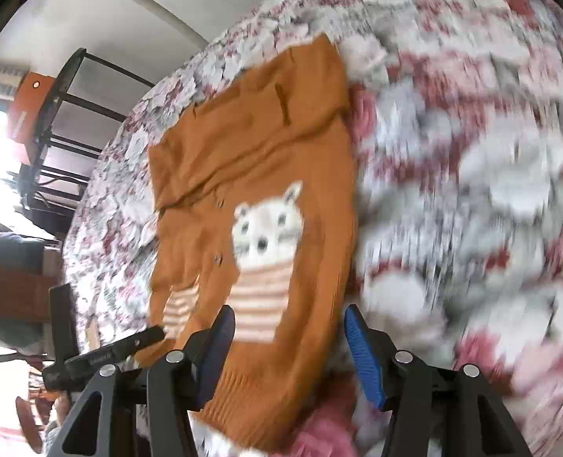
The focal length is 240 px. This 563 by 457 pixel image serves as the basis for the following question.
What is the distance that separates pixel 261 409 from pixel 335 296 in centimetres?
7.7

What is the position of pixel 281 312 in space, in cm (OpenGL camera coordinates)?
(0.0, -5.4, -14.9)

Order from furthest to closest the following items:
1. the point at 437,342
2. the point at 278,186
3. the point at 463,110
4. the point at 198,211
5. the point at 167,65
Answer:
the point at 167,65
the point at 198,211
the point at 278,186
the point at 463,110
the point at 437,342

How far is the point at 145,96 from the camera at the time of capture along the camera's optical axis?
0.465 metres

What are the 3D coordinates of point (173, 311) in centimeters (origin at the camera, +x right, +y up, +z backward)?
(-13.5, -10.1, -26.9)

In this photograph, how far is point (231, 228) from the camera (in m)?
0.230

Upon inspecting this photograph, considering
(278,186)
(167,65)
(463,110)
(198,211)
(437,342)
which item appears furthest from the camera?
(167,65)

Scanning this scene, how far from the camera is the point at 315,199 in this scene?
176 mm

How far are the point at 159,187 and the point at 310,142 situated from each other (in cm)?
26.2

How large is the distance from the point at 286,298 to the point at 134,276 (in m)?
0.339

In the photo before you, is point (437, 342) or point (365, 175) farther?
point (365, 175)

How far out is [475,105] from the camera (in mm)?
117

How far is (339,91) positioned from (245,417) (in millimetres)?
251

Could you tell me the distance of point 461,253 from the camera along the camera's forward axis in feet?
0.328

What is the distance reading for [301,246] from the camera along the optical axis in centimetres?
16.6

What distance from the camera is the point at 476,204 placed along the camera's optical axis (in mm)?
106

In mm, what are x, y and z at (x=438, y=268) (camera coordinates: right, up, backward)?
(81, -19, -105)

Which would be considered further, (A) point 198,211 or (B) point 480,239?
(A) point 198,211

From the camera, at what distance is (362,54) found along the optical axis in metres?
0.195

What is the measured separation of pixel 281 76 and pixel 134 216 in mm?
362

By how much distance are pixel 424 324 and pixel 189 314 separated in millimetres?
227

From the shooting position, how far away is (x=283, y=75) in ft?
0.787
